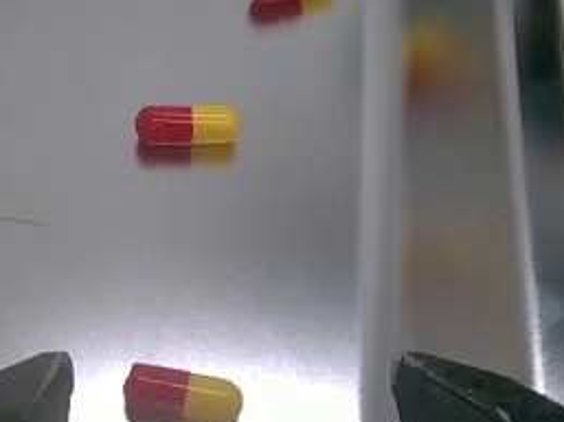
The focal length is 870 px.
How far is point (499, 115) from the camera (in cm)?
14.1
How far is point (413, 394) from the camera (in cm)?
9.2
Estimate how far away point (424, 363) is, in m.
0.09
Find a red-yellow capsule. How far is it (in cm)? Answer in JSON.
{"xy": [178, 401], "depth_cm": 13.3}
